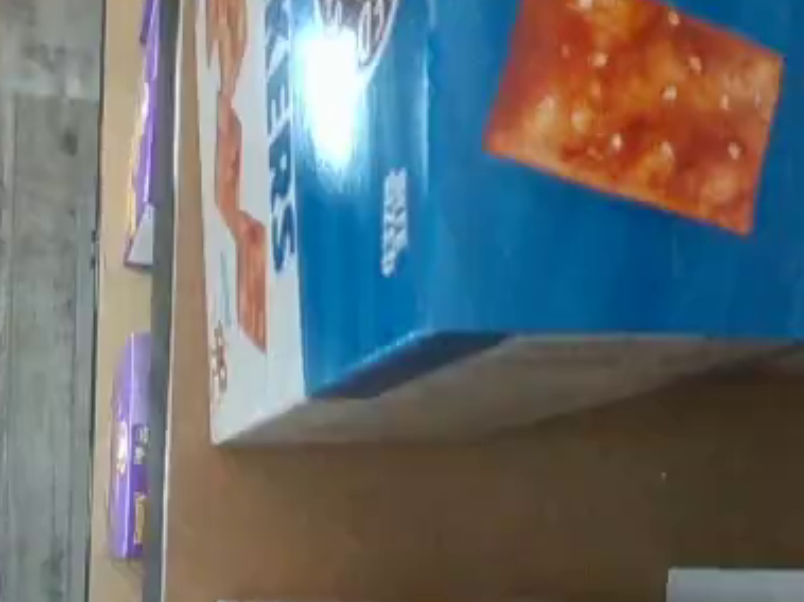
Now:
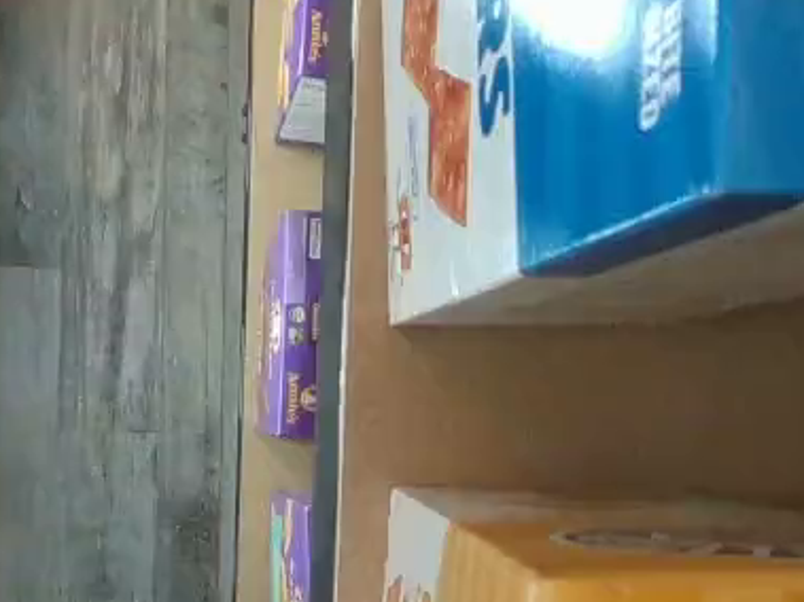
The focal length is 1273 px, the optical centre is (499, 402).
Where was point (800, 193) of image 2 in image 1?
[503, 332]
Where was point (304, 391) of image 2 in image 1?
[147, 510]
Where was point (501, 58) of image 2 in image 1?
[287, 204]
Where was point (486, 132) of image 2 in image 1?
[278, 269]
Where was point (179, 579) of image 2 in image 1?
out of view
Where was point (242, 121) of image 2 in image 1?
[91, 246]
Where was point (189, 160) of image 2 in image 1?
[37, 283]
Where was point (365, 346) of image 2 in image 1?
[188, 466]
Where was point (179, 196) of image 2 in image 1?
[26, 318]
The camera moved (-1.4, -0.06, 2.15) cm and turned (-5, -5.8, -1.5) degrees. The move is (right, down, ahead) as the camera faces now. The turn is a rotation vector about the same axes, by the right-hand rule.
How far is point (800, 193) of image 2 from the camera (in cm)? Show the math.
Match in image 1: (503, 332)
Lens distortion: small
Corrected for the turn = (503, 332) rotated by (5, 5.8, 1.5) degrees = (636, 221)
Shift in x = 636 − 800 = -164 px
Pixels from centre = 636 − 499 = 137 px
Depth = (focal length × move right − pixels from centre × move ahead) ÷ shift = (1273 × (-1.4) − 137 × 2.15) ÷ (-164) = (-1782.2 − 294.55) ÷ (-164) = -2076.75 ÷ (-164) = 12.7 cm
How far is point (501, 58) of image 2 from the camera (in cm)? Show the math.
Match in image 1: (287, 204)
Lens distortion: small
Corrected for the turn = (287, 204) rotated by (5, 5.8, 1.5) degrees = (422, 87)
Shift in x = 422 − 501 = -79 px
Pixels from centre = 422 − 499 = -77 px
Depth = (focal length × move right − pixels from centre × move ahead) ÷ shift = (1273 × (-1.4) − (-77) × 2.15) ÷ (-79) = (-1782.2 − (-165.55)) ÷ (-79) = -1616.65 ÷ (-79) = 20.5 cm
